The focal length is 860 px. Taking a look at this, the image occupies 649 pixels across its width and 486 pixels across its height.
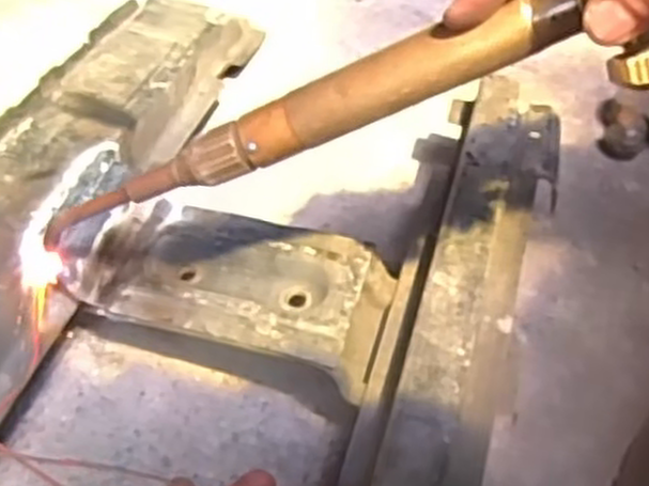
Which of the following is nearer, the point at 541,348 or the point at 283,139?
the point at 283,139

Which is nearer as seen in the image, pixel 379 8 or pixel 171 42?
pixel 171 42

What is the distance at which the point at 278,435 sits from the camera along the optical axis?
53.1cm

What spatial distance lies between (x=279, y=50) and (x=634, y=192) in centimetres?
32.0

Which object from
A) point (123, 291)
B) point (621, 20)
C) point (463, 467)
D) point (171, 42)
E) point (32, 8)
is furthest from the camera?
point (32, 8)

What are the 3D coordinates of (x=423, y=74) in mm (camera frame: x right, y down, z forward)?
(39, -67, 345)

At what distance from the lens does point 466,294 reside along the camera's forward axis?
0.501 meters

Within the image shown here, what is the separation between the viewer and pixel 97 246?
1.619 feet

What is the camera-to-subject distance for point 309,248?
51.3 cm

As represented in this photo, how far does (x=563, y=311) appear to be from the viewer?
24.70 inches

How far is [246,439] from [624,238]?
1.100 feet

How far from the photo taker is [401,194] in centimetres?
67.8

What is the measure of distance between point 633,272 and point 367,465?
29.6 cm

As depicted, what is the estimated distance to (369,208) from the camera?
0.670 m

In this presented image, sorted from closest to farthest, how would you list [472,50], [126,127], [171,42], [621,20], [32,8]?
[621,20] → [472,50] → [126,127] → [171,42] → [32,8]

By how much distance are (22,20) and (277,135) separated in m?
0.500

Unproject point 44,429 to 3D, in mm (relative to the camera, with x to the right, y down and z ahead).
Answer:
(-172, 115, 512)

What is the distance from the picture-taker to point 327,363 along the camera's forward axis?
18.42 inches

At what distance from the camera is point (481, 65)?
33.7 centimetres

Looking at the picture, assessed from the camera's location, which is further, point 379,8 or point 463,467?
point 379,8

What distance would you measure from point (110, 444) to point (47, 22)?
0.433 meters

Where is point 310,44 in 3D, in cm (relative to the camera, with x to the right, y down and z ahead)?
(-1.3, -18.1, 78.2)
